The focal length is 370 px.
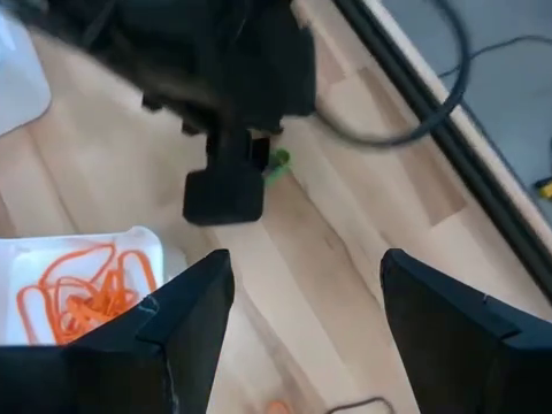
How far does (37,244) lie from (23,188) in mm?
73

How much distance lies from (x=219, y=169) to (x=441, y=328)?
0.217 metres

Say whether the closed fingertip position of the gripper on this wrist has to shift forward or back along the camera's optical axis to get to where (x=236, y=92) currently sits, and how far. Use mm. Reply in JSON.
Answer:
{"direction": "forward", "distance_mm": 57}

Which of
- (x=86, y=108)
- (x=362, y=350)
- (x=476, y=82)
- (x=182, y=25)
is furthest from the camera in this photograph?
(x=476, y=82)

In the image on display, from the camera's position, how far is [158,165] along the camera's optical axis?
38.0cm

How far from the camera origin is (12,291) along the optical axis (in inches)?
14.38

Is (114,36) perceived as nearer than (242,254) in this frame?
Yes

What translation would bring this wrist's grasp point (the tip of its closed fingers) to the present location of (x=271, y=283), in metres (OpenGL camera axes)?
(-0.014, -0.053, -0.242)

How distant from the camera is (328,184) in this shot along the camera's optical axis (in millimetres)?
364

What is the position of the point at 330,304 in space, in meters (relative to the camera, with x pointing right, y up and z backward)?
(0.050, -0.089, -0.344)

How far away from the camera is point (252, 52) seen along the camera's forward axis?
6.49 inches

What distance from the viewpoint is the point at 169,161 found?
1.245ft

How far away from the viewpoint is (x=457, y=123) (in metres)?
0.351

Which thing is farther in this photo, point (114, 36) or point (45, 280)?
point (45, 280)

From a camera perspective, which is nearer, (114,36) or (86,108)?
(114,36)

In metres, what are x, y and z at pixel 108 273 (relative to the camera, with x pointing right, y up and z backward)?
(-0.161, -0.064, -0.360)

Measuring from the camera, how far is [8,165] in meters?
0.392

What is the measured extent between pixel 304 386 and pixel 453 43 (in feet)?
4.377

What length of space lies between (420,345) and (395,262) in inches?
0.82

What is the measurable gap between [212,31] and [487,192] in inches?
11.60

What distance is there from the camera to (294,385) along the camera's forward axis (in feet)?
1.096

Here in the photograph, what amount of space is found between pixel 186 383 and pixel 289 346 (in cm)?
29.0

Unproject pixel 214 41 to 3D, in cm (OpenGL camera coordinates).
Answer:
(-2.5, 6.7, -15.1)

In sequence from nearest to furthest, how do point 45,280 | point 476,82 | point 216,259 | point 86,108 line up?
1. point 216,259
2. point 45,280
3. point 86,108
4. point 476,82

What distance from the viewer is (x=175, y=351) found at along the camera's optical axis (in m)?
0.061

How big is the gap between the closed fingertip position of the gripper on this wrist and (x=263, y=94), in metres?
0.100

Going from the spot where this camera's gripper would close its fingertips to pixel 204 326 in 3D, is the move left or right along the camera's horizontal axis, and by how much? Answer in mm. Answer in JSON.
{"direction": "left", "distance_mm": 25}
